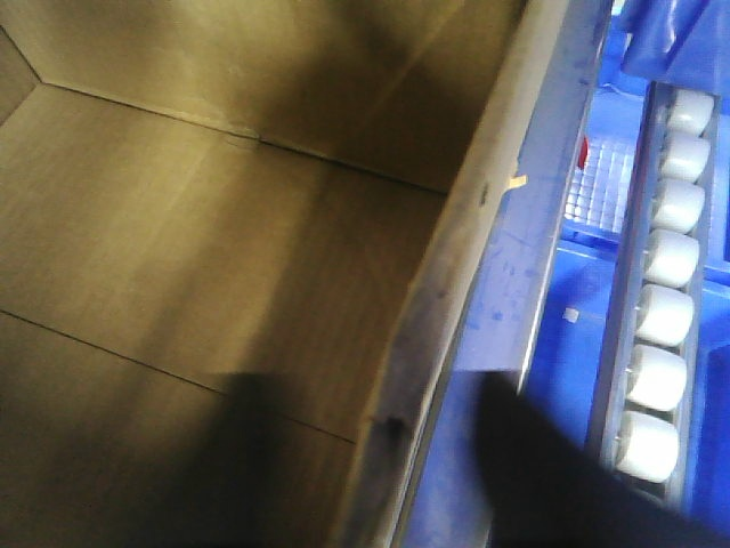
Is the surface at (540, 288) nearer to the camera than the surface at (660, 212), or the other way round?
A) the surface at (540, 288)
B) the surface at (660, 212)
A
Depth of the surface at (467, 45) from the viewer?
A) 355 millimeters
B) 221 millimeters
B
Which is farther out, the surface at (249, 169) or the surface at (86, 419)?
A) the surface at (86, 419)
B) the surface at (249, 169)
B
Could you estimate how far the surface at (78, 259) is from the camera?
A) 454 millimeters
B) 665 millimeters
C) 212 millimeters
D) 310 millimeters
D
